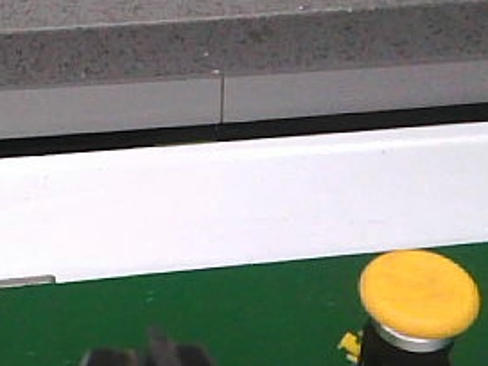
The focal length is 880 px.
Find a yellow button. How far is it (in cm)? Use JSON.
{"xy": [418, 295], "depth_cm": 29.9}
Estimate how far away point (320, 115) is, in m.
0.60
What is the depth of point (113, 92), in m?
0.57
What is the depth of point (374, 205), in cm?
54.0
